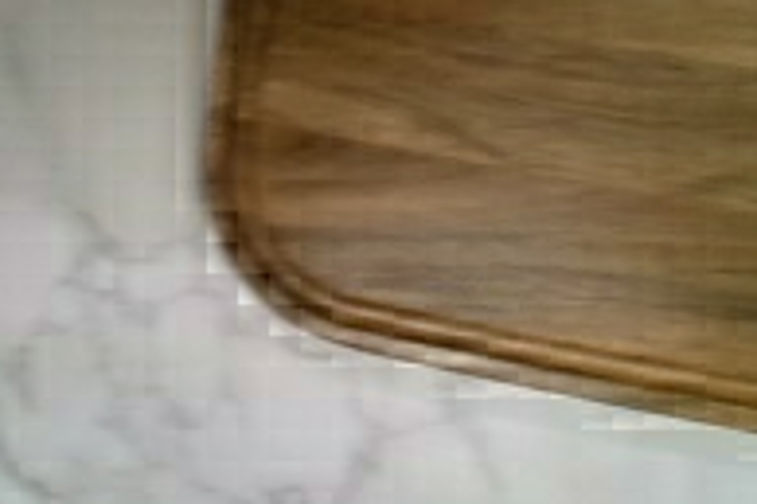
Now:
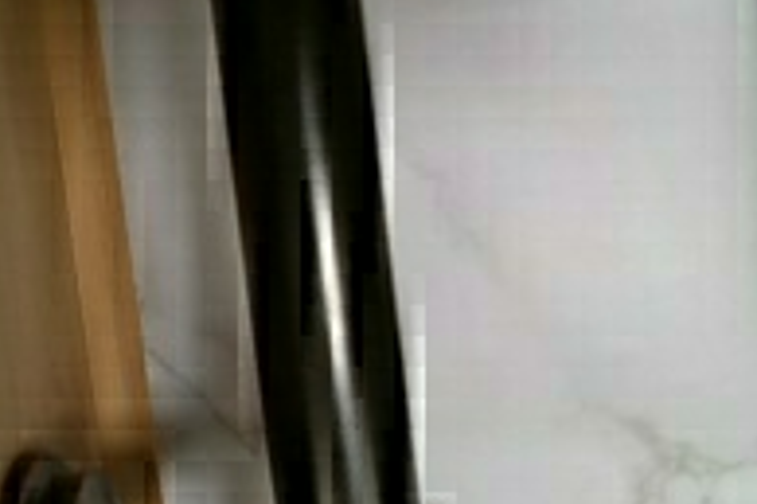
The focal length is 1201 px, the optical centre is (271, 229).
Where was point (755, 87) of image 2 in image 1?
[206, 25]
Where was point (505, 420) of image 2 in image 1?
[7, 193]
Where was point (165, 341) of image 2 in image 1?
out of view
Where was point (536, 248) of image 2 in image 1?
[53, 90]
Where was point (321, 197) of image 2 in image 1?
out of view
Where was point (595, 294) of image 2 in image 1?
[81, 129]
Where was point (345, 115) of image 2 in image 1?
out of view
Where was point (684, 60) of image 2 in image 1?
out of view
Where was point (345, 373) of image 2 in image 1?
out of view
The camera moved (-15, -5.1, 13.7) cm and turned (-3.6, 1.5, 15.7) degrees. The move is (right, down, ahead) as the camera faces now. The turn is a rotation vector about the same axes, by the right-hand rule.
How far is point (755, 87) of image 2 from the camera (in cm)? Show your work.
Match in image 1: (206, 25)
Lens distortion: small
Without the rotation = (206, 25) rotated by (3.6, -1.5, -15.7) degrees = (110, -23)
Parallax in x = 110 - 755 = -645 px
Pixels from centre = 110 - 271 = -161 px
Depth = (focal length · move right - pixels from centre · move ahead) / parallax = (1201 · (-15) - (-161) · 13.7) / (-645) = (-18015 - (-2205.7)) / (-645) = -15809.3 / (-645) = 24.5 cm
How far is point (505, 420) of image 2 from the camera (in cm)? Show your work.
Match in image 1: (7, 193)
Lens distortion: small
Without the rotation = (7, 193) rotated by (3.6, -1.5, -15.7) degrees = (-37, 196)
Parallax in x = -37 - 505 = -542 px
Pixels from centre = -37 - 271 = -308 px
Depth = (focal length · move right - pixels from centre · move ahead) / parallax = (1201 · (-15) - (-308) · 13.7) / (-542) = (-18015 - (-4219.6)) / (-542) = -13795.4 / (-542) = 25.5 cm
